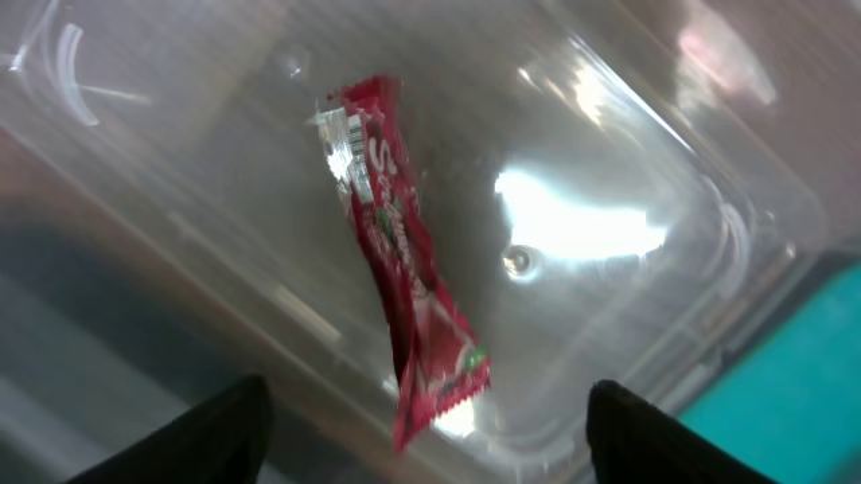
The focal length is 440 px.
Operator: Operator check: the tub at pixel (701, 202) left or right of TCP?
Robot: right
Operator: How far should I advance the hand so its fingertips are level with the red snack wrapper at pixel (404, 296)? No need to be exact.
Robot: approximately 5 centimeters
Operator: Ignoring left-right and up-down, how far ahead of the fingers along the tool axis is the tub at pixel (701, 202)? No need to be exact.
Robot: approximately 10 centimeters
